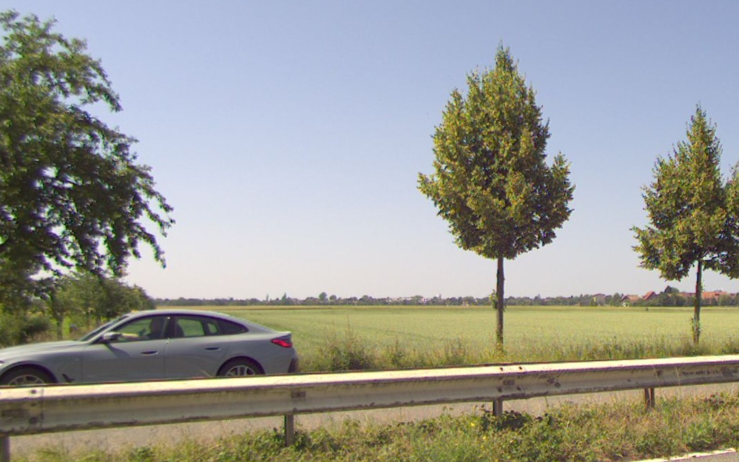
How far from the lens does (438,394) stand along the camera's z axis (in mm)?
6559

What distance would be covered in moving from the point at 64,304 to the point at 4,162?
167 ft

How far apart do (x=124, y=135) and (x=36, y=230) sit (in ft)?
8.61

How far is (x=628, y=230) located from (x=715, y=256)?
3.76 metres

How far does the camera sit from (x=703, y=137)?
28025 millimetres

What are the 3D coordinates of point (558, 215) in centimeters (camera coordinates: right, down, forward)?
(665, -54, 2485)

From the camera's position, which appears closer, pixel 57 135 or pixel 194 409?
pixel 194 409

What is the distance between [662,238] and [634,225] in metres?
1.41

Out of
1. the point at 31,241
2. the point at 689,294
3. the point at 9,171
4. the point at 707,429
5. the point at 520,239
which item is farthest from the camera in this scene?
the point at 689,294

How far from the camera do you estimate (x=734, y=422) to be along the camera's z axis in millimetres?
6824

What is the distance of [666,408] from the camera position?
667 cm

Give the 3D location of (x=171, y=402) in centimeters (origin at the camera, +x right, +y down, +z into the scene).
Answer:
(-147, 126, 579)

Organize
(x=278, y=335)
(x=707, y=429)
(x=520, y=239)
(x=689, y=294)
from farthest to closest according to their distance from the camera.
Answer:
(x=689, y=294)
(x=520, y=239)
(x=278, y=335)
(x=707, y=429)

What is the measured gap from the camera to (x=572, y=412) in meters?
7.20

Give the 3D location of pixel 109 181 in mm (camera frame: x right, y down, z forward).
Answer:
(-5296, -959, 16522)

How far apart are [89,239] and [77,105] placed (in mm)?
3475

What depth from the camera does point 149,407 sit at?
225 inches

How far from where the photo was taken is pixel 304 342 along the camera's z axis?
12.3 metres

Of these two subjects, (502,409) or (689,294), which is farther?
(689,294)

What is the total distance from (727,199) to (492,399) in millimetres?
23653

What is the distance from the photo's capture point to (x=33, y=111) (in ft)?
54.1

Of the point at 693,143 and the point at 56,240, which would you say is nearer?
the point at 56,240

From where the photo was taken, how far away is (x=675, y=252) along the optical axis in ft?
91.1
